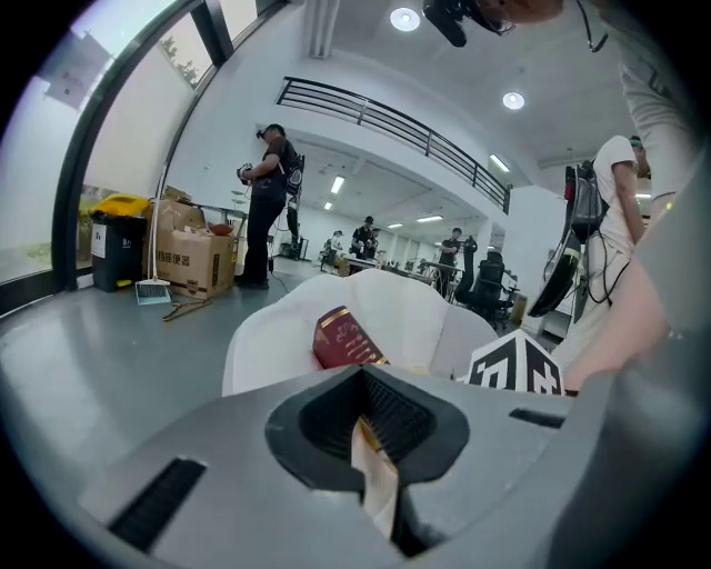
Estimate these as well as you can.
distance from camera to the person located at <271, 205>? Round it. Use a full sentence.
Along the camera's viewing axis, the person located at <271, 205> is 5 feet out.
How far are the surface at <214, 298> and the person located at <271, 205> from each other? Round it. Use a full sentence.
Measured point to point, the surface at <214, 298> and the person located at <271, 205> are 3 feet apart.
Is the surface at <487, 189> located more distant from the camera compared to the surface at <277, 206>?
Yes.
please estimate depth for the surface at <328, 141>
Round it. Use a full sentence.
The camera's distance to the surface at <328, 141> comes out to 8 feet.
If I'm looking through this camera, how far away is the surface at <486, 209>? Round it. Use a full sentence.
The depth of the surface at <486, 209> is 11 feet.
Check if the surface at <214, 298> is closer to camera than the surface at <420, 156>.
Yes.
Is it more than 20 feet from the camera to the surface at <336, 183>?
No.
